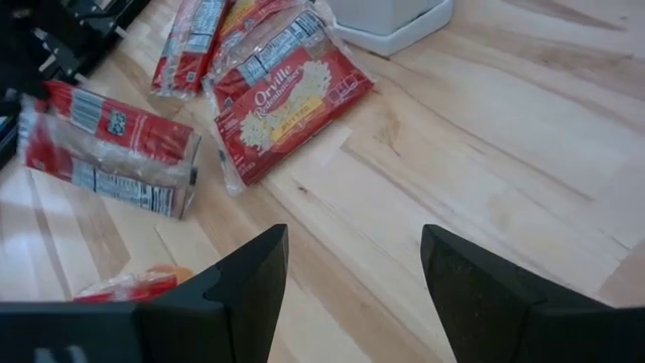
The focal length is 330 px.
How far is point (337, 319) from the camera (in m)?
0.252
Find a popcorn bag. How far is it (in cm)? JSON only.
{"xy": [111, 147], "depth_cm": 32.3}
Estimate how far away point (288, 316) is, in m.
0.269
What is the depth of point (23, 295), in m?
0.422
